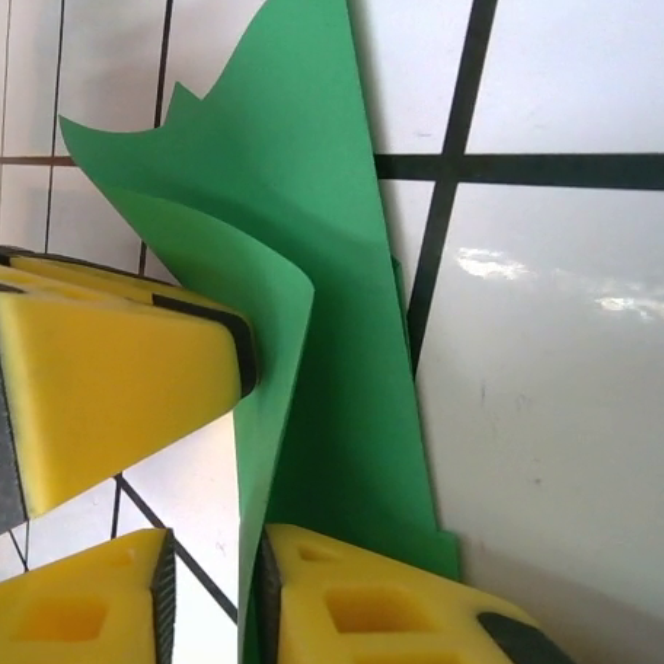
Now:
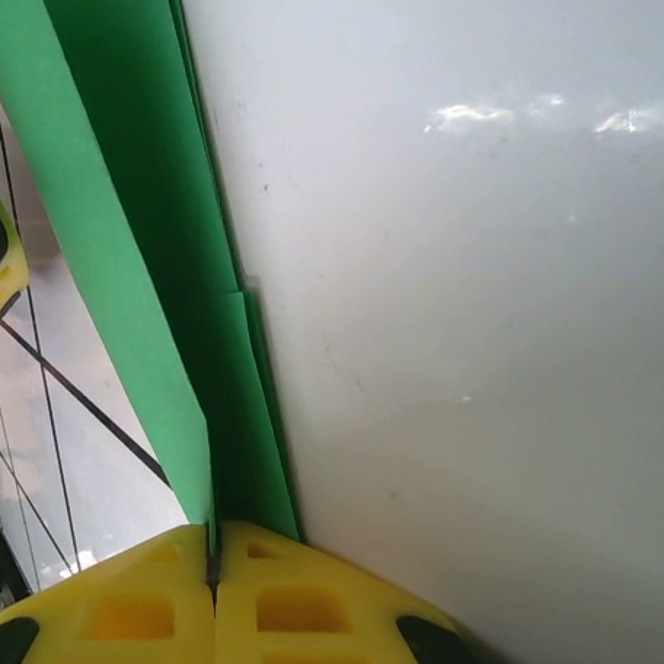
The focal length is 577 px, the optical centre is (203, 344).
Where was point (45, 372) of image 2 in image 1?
[122, 491]
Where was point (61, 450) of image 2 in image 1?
hidden
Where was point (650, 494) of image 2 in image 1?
out of view
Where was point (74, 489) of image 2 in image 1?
hidden
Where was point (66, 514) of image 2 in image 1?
hidden
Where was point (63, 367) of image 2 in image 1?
[152, 501]
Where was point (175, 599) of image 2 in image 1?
on the gripper
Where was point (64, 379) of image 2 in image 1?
[151, 512]
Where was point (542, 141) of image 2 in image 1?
out of view
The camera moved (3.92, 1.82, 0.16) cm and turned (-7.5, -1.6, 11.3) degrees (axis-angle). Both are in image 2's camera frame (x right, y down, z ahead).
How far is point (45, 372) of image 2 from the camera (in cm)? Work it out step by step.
Same point in image 1: (122, 491)
Lens distortion: small
Corrected for the turn = (122, 491) rotated by (7.5, 1.6, -11.3) degrees = (162, 424)
Parallax in x = 162 − 45 = 117 px
Pixels from centre = 162 − 203 = -41 px
Depth = (focal length × move right − pixels from centre × move ahead) / parallax = (577 × 3.92 − (-41) × 0.16) / 117 = (2261.84 − (-6.56)) / 117 = 2268.4 / 117 = 19.4 cm
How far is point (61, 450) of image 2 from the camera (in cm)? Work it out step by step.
Same point in image 1: hidden, so can't triangulate
Estimated depth ≈ 20.1 cm
